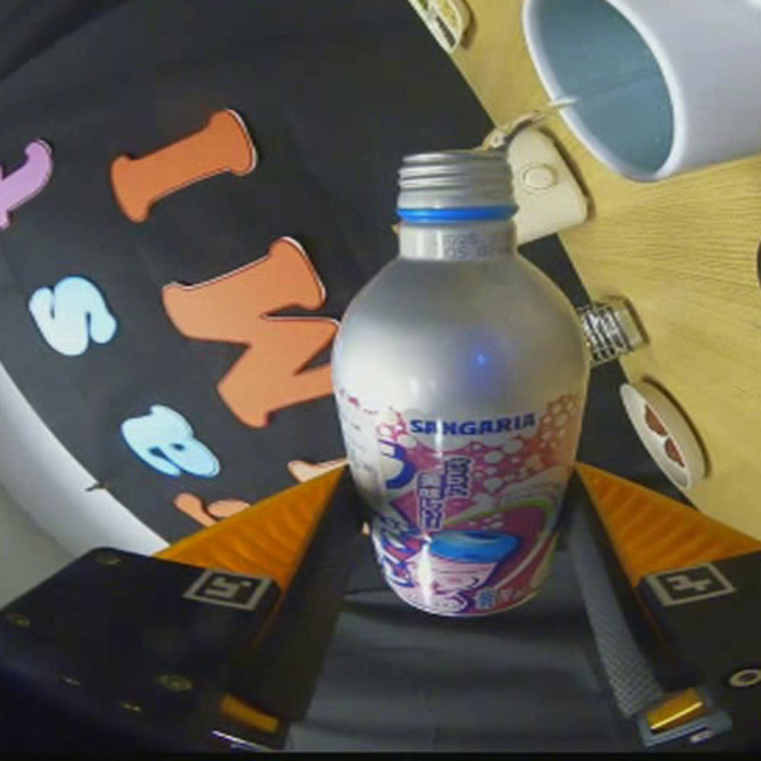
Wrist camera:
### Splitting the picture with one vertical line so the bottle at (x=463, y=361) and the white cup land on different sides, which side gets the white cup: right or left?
right

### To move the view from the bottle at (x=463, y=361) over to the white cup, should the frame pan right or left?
right

